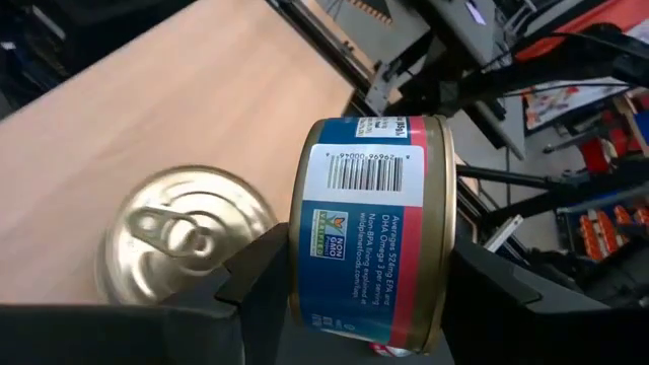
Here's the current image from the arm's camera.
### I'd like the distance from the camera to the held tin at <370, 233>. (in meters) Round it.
about 0.09 m

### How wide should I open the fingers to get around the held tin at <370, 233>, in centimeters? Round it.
about 4 cm

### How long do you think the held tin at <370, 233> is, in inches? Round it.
about 3 in

